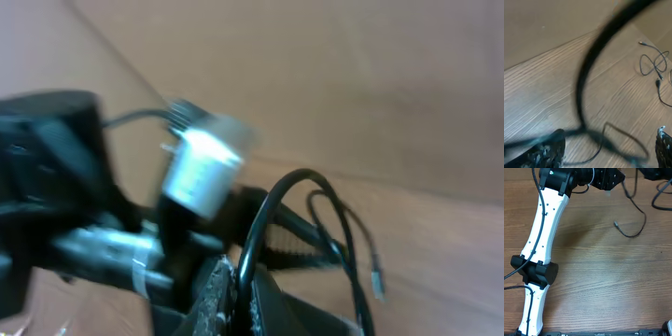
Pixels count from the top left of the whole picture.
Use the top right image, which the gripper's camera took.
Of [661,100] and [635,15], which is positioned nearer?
[661,100]

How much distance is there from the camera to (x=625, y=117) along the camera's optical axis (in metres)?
0.499

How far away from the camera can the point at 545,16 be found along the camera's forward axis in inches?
15.76

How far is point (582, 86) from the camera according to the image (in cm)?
50.7

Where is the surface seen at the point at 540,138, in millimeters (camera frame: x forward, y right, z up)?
(394, -115, -135)

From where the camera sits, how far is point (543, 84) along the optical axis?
1.538 ft

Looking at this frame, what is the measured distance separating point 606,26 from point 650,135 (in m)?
0.516

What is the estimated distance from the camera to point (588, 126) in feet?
1.462

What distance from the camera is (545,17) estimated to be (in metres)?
0.406

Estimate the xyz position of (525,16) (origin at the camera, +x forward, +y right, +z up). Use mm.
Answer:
(358, -136, 149)

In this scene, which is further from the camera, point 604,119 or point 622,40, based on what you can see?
point 622,40

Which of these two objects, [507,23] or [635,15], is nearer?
[507,23]

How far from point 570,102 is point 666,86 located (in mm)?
447

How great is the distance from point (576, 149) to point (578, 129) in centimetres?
5.2

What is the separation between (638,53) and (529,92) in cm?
49.8

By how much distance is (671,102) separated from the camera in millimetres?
608

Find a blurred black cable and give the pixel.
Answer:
[585,79]

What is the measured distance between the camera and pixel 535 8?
36.3 cm
